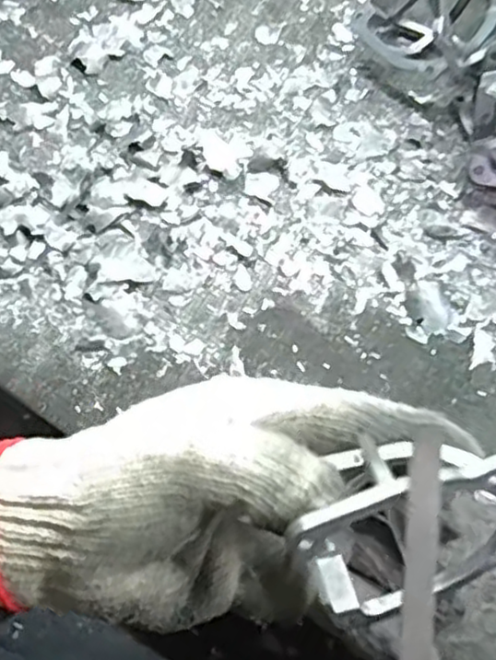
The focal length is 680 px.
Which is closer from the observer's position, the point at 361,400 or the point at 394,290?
the point at 361,400

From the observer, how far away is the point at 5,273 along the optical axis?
1.313 ft

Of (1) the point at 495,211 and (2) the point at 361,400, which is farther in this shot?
(1) the point at 495,211

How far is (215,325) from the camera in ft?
1.281

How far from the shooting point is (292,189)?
0.424 m

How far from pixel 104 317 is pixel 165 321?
3.5 centimetres

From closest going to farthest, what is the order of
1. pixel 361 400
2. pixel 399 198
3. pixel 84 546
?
pixel 84 546
pixel 361 400
pixel 399 198

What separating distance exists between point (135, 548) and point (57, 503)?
0.105 ft

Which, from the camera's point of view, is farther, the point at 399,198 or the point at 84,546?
the point at 399,198

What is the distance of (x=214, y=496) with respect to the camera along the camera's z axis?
0.232m

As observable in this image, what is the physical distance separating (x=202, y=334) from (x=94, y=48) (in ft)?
0.767

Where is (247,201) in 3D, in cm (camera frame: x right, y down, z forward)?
(0.0, -8.0, 42.1)

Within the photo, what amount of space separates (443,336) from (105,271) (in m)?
0.194

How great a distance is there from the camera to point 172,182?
0.420 metres

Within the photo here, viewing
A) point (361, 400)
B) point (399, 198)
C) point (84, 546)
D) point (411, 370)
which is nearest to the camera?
point (84, 546)

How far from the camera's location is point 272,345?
1.267 feet

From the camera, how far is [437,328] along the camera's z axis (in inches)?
15.25

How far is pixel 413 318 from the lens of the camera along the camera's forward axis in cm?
39.0

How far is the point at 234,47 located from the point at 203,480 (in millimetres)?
348

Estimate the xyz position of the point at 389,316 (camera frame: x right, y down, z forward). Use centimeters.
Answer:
(7.9, -0.8, 39.1)

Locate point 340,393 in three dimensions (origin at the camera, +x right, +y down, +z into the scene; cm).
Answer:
(3.7, 2.5, 28.0)

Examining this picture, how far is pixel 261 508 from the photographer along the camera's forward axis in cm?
22.8

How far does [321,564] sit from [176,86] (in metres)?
0.327
